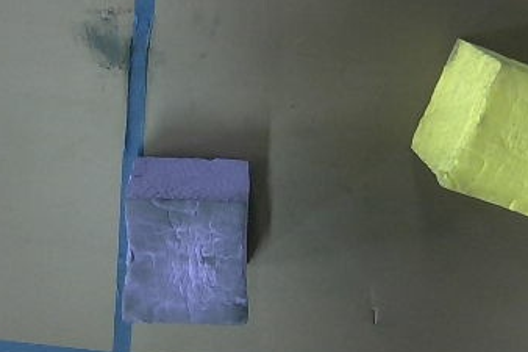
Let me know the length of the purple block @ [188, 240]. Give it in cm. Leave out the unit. 8.1
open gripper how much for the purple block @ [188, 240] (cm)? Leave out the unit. 5.4
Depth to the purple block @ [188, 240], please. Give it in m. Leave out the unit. 0.328
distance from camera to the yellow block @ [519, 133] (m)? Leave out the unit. 0.308
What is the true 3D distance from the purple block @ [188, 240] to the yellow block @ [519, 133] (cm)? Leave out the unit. 15.2
